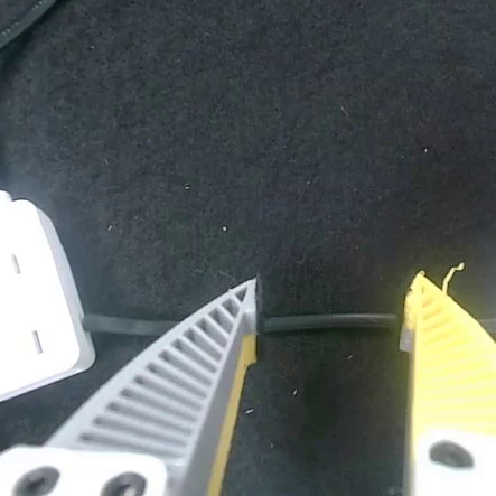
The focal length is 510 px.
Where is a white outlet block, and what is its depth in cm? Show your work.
Pixel: (10, 307)
Edges: (30, 202), (30, 391)
Size in the image = 391 − 202 = 189 px
True size ≈ 5.4 cm
Depth = focal length × true size ÷ size in the image = 510 × 5.4 ÷ 189 = 14.6 cm
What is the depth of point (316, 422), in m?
0.160
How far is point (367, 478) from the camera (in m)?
0.157
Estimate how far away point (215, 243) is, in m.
0.173
